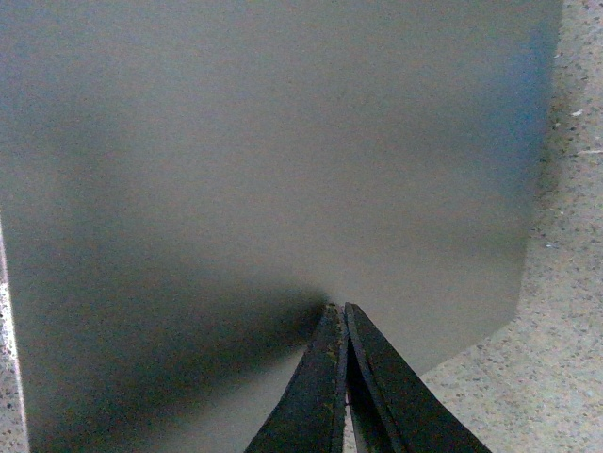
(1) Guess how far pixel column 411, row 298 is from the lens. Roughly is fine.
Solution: From where the picture was taken, pixel column 411, row 298 is about 5 inches away.
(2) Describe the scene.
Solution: A large, smooth gray panel fills most of the view, with a bluish tint near its upper right edge. Dark pointed gripper fingers reach in from the bottom, and a shadow falls on the panel beside their tips. A speckled gray surface shows around the panel's edges.
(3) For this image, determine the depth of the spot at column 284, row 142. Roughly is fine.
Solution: The scene depth at the spot at column 284, row 142 is 3 inches.
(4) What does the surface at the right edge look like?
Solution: It is light gray with small dark and pale speckles.
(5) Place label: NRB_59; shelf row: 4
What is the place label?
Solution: The place label is NRB_59.
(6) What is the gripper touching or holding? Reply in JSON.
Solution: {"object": "flat, smooth gray panel", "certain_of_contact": false}
